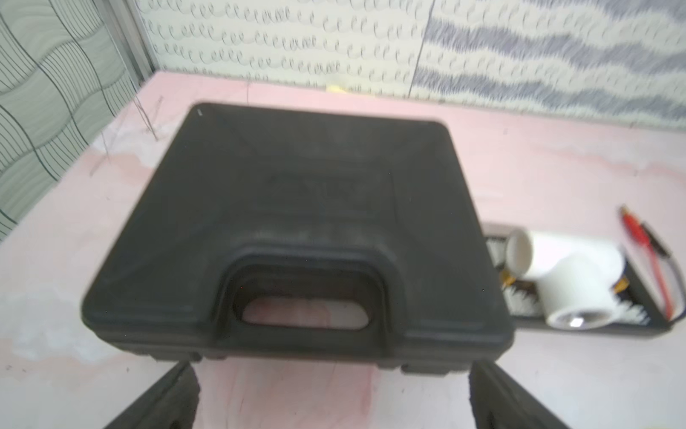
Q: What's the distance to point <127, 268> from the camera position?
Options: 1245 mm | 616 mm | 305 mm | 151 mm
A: 151 mm
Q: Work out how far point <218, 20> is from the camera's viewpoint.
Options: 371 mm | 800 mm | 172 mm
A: 371 mm
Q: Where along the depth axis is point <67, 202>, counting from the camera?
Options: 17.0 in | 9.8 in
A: 9.8 in
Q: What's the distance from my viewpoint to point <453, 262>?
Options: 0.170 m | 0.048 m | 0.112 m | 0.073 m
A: 0.170 m
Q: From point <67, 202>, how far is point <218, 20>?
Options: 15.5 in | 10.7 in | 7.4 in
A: 10.7 in
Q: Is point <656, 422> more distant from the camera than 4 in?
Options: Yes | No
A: Yes
